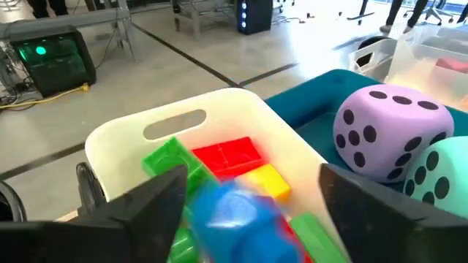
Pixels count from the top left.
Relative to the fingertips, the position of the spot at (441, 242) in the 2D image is lower.
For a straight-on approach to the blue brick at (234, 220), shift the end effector 1.1 centimetres to the left and 4.4 centimetres down.
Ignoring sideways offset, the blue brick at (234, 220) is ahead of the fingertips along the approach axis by 2.2 centimetres.
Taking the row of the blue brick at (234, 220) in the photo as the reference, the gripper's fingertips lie above it.
